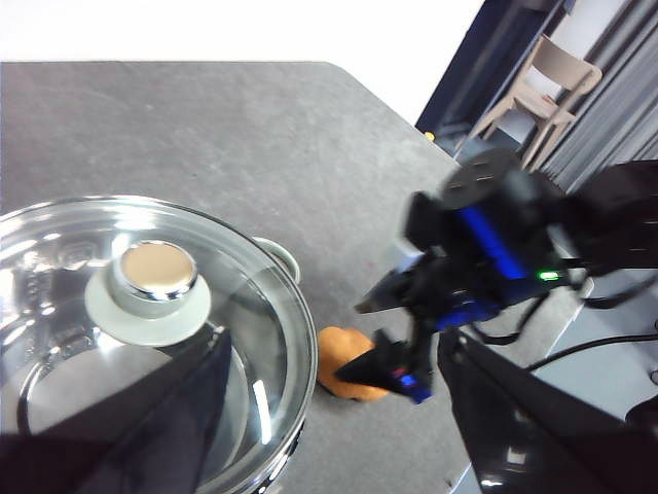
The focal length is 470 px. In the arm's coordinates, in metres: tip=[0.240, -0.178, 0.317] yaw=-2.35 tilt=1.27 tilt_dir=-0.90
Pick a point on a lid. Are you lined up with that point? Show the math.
Lid: at (95, 311)
Going straight down, the gripper lands: below the picture
Gap right in the picture ~ -0.096 m
Gap up in the picture ~ 0.100 m
Picture right, in the arm's axes = (cos(yaw), sin(yaw)) = (cos(-2.35), sin(-2.35)) = (-0.703, -0.711)
Picture up, in the arm's axes = (-sin(yaw), cos(yaw)) = (0.711, -0.703)
Move = gap right * picture right + gap up * picture up = -0.096 * (-0.703, -0.711) + 0.100 * (0.711, -0.703) = (0.139, -0.002) m
Target = tip + move = (0.240, -0.178) + (0.139, -0.002) = (0.379, -0.180) m
Distance to move = sqrt(0.139**2 + (-0.002)**2) = 0.139 m
Lined up (within 0.02 m)? 0.139 >= 0.02, so no
